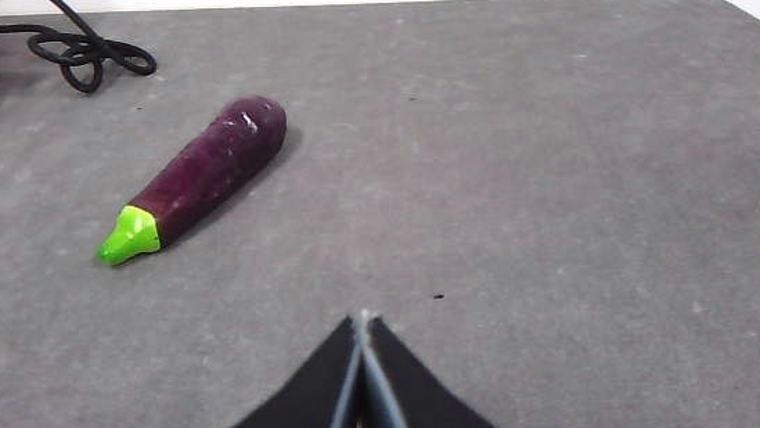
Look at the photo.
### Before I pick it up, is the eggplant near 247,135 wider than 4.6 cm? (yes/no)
no

